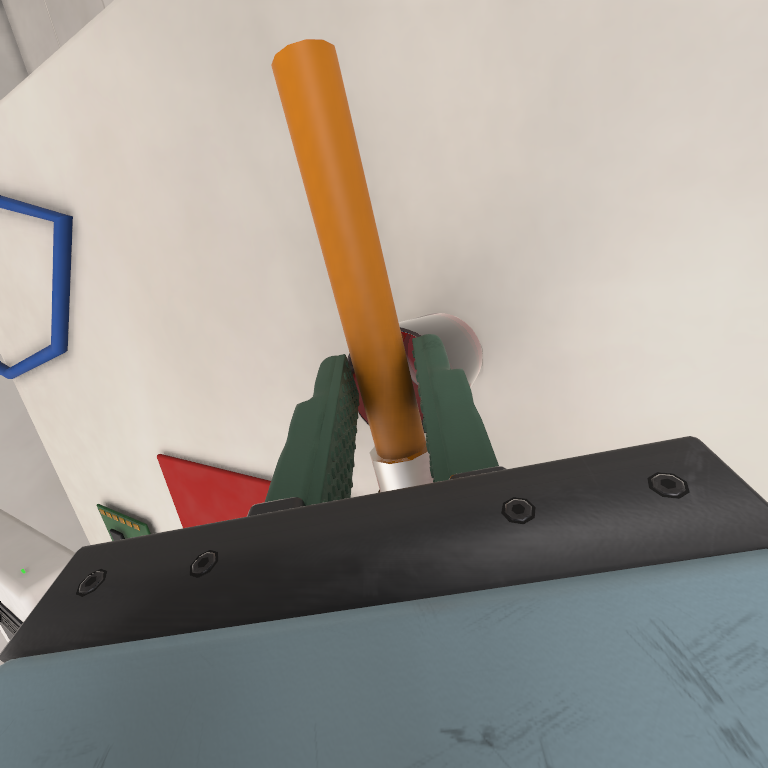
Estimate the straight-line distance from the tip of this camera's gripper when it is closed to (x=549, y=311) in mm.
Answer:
88

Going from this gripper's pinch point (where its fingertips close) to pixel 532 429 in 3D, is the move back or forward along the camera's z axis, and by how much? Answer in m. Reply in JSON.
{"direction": "forward", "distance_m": 0.055}

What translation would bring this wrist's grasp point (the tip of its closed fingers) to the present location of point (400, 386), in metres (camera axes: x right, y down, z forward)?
(0.006, 0.007, -0.016)

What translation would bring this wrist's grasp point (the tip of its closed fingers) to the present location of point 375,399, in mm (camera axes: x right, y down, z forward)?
(-3, 12, -15)

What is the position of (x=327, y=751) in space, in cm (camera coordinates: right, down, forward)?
(-0.6, 3.6, 3.9)

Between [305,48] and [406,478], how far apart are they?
0.443 ft

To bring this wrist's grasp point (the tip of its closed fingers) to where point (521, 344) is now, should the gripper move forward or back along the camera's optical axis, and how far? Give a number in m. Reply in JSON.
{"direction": "forward", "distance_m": 0.042}

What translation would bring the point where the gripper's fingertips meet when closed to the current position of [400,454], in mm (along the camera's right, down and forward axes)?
(6, 32, -10)

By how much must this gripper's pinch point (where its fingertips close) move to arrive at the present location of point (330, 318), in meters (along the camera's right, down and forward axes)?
(-0.034, -0.035, 0.096)

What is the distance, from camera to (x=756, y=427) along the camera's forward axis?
6.29 inches

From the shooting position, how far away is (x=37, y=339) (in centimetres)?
48.9

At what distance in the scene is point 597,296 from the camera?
171 mm

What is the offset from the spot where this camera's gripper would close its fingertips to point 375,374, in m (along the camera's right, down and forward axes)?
(-0.003, 0.003, -0.019)

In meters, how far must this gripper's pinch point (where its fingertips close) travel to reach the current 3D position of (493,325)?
0.08

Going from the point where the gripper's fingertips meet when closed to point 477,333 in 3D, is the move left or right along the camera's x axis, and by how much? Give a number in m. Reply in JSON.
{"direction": "right", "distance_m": 0.049}

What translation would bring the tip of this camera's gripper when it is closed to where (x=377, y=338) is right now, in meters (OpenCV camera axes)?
(-0.002, -0.009, -0.022)

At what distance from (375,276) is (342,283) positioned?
0.43 inches

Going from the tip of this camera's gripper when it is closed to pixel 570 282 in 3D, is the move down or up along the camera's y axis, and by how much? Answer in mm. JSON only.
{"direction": "up", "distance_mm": 39}

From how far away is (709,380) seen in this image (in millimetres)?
162
